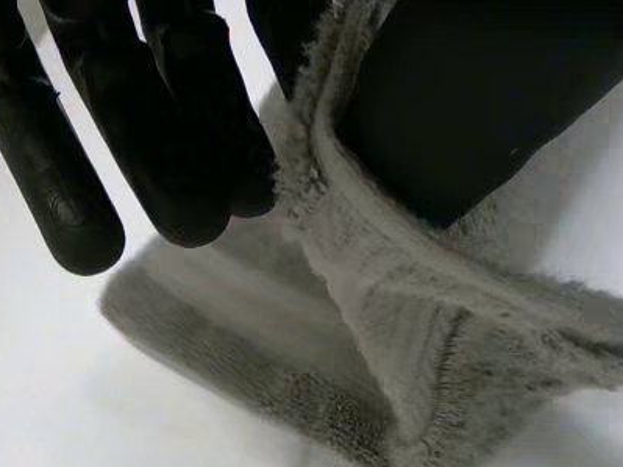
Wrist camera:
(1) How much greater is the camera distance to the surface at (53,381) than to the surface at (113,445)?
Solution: 5.6 cm
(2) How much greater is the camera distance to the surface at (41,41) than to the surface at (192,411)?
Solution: 35.1 cm
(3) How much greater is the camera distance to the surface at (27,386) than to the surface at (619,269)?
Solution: 16.0 cm
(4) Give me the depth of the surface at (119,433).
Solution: 36.1 cm
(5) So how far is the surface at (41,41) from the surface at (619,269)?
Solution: 65.5 cm
